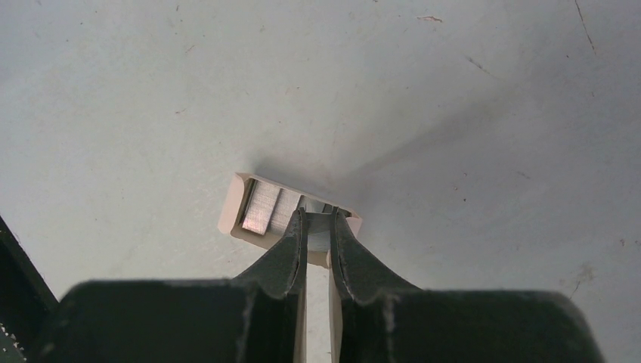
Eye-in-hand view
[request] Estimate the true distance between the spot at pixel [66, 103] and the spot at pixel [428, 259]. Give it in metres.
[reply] Approximately 0.204 m.
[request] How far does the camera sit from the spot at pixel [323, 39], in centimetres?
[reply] About 15.6 cm from the camera.
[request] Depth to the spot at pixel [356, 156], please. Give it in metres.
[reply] 0.164 m or so.
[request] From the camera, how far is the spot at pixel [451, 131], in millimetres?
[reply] 160 mm.
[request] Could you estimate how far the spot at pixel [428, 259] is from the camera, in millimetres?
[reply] Its depth is about 170 mm.
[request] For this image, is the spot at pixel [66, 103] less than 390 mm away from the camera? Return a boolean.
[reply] true
